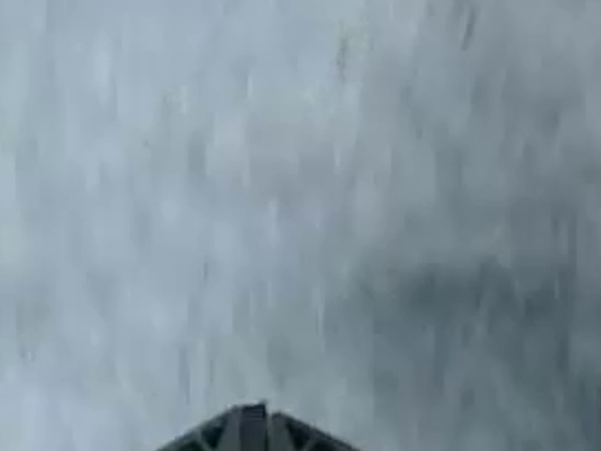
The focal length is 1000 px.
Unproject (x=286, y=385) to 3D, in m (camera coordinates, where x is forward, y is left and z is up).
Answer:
(0.221, 0.003, -0.035)

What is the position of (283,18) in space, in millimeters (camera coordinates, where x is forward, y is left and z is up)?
(226, 4, 46)

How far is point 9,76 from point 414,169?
0.093 m

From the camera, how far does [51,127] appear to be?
0.226 metres

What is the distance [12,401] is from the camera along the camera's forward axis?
8.61 inches

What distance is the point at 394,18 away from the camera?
0.739 ft

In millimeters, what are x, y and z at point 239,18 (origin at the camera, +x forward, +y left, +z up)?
(226, 14, 46)

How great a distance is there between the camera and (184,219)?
0.224m

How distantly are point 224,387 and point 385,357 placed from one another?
3.6 cm

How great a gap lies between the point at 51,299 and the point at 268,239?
0.050 metres

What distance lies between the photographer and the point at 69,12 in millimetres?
229

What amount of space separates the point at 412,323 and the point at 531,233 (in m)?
0.034

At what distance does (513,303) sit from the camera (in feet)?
0.743

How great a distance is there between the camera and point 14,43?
22.8 cm

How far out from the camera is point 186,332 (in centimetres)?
22.1

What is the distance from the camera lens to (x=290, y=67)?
0.738 feet

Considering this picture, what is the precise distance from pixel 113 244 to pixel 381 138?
64mm

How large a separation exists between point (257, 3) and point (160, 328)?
0.076 m
